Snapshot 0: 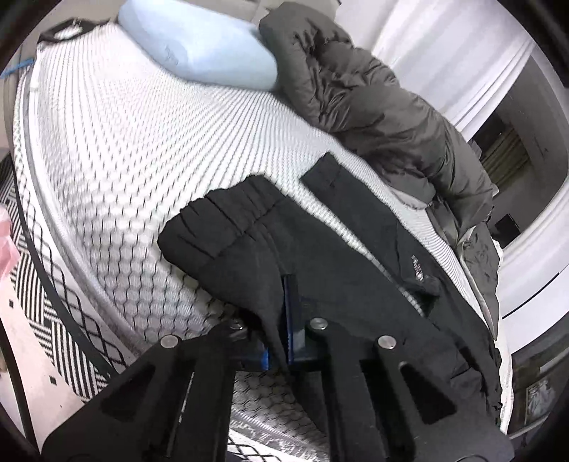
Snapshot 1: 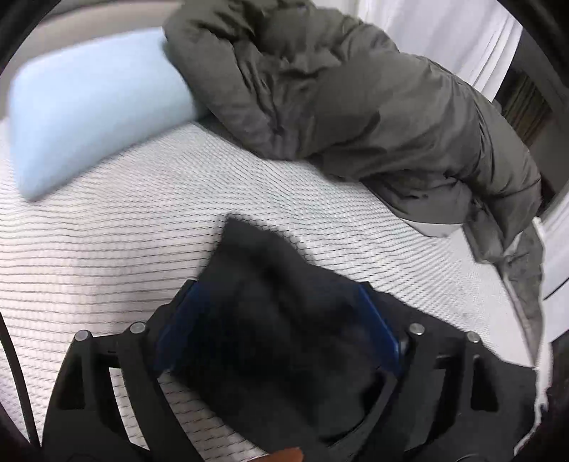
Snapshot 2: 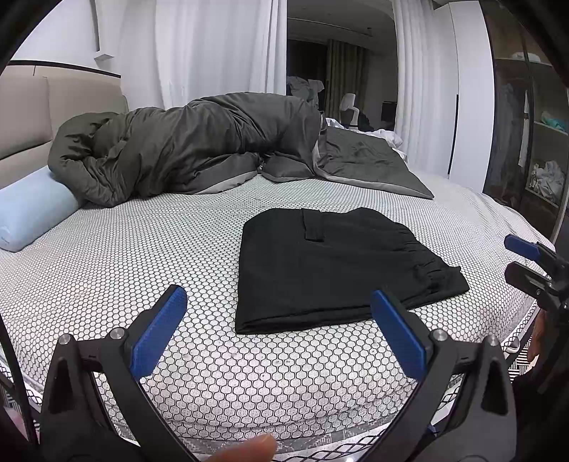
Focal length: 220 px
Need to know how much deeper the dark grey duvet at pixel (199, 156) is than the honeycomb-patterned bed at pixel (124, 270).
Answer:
around 0.368 m
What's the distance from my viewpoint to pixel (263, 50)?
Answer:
around 1.583 m
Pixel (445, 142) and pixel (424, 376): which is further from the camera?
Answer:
pixel (445, 142)
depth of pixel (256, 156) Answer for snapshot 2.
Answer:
around 0.888 m
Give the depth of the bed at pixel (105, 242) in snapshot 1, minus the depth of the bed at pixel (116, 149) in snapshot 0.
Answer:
0.027 m
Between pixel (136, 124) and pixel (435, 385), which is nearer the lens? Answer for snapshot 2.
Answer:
pixel (435, 385)
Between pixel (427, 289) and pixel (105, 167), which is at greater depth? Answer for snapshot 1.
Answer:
pixel (427, 289)
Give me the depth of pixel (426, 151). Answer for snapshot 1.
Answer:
around 0.255 m
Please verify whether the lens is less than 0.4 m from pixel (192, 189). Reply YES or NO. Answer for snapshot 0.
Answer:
YES
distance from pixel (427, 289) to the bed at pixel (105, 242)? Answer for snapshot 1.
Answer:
around 0.447 m
